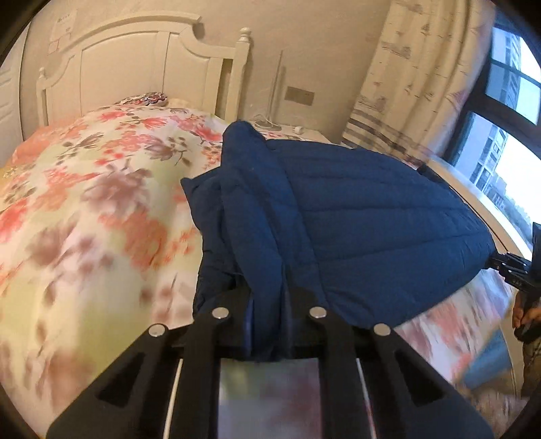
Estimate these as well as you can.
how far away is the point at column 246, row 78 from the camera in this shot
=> 0.984 m.
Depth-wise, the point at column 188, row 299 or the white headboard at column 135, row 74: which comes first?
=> The point at column 188, row 299.
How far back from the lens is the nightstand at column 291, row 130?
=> 1.116 m.
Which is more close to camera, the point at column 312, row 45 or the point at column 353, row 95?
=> The point at column 312, row 45.
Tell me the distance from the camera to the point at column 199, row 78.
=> 0.909 m.
